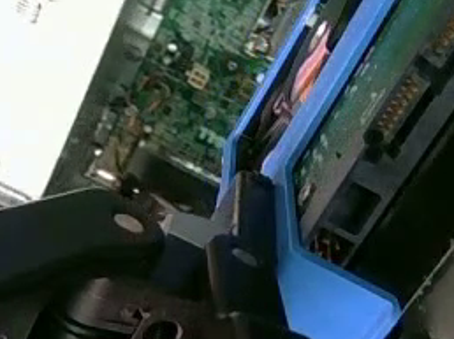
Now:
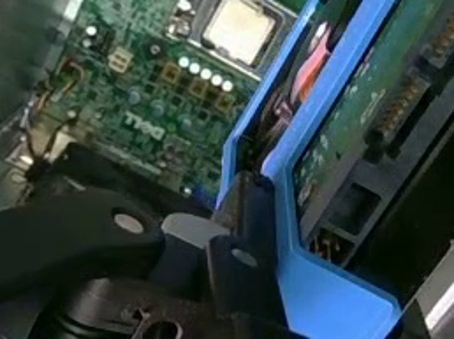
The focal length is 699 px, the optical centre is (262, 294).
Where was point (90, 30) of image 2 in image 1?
[171, 47]
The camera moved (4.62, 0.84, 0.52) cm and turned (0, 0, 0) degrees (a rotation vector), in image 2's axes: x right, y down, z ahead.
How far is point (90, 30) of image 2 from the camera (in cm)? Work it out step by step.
Match in image 1: (171, 47)
Lens distortion: small
Corrected for the turn = (171, 47) rotated by (0, 0, 0) degrees = (171, 47)
Parallax in x = 171 - 90 = 81 px
Pixels from centre = 171 - 262 = -91 px
Depth = (focal length · move right - pixels from centre · move ahead) / parallax = (699 · 4.62 - (-91) · 0.52) / 81 = (3229.38 - (-47.32)) / 81 = 3276.7 / 81 = 40.5 cm
